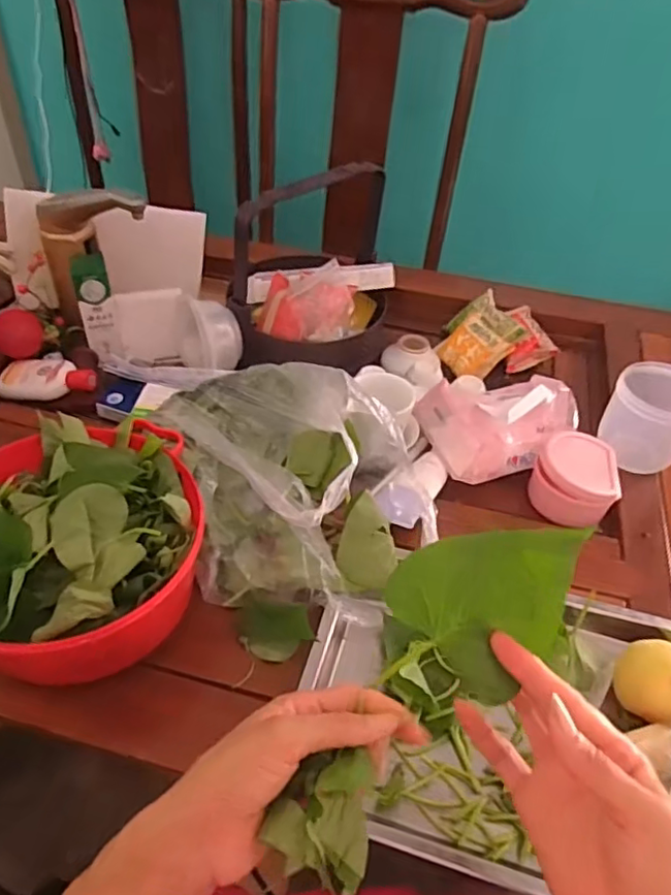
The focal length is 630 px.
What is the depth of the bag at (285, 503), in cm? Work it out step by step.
Edges: (157, 424), (396, 424)
Real span ≈ 21.7 cm
Span in the image = 396 - 157 = 239 px
Distance = focal length * real span / span in the image = 630 * 21.7 / 239 = 57.2 cm
